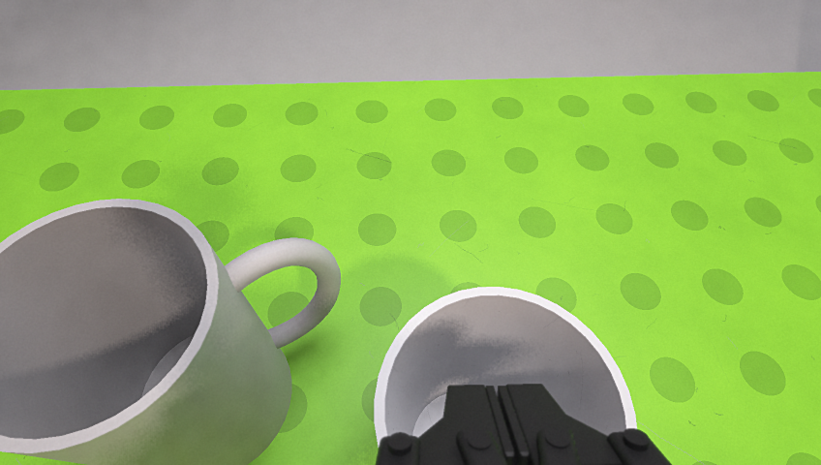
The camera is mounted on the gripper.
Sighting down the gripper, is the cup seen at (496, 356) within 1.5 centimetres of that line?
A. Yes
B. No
B.

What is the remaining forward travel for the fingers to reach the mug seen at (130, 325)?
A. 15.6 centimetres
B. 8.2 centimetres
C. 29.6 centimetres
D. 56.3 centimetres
B.

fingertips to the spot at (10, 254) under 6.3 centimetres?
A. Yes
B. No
B.

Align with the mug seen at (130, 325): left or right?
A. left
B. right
A.

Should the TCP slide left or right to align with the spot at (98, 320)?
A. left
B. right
A.

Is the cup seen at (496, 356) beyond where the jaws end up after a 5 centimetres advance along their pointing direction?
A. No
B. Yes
B.

